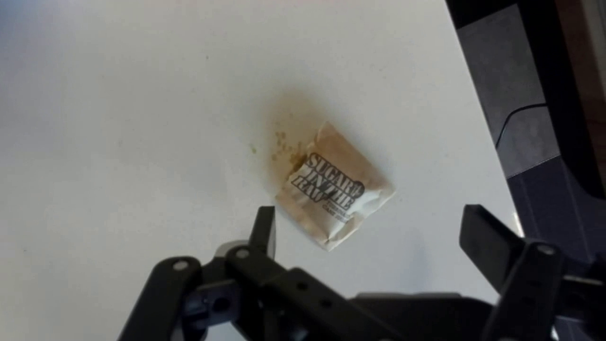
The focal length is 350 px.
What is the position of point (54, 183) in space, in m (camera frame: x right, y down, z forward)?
(-0.127, 0.005, 0.176)

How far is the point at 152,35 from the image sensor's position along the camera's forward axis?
0.165 meters

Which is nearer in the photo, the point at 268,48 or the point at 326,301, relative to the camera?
the point at 326,301

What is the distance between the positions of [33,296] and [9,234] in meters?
0.036

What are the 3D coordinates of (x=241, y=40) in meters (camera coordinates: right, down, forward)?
(-0.031, -0.064, 0.168)

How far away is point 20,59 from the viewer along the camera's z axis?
0.539 feet

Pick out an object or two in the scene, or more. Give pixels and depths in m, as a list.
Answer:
- brown pack (333, 186): 0.171 m

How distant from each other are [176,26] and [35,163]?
98 mm

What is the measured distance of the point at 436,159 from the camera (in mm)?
185

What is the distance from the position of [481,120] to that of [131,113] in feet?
0.587

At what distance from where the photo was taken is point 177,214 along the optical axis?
18.3 cm

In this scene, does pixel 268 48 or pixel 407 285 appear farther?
pixel 407 285

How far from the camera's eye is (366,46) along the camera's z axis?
0.565ft

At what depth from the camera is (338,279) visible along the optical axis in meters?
0.195

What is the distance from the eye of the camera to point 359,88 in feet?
0.577

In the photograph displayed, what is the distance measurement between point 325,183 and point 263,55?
0.070m

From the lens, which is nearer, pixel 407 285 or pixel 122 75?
pixel 122 75

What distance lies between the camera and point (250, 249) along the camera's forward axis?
0.117 meters
